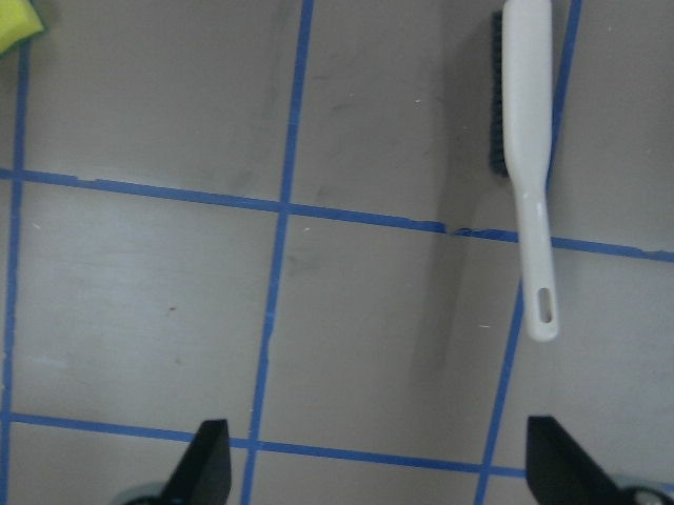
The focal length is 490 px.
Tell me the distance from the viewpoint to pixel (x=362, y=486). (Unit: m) ~0.497 m
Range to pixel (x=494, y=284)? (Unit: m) ~0.470 m
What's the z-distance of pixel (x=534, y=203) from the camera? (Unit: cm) ~39.9 cm
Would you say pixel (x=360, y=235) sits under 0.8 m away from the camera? yes
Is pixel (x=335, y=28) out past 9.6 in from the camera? yes
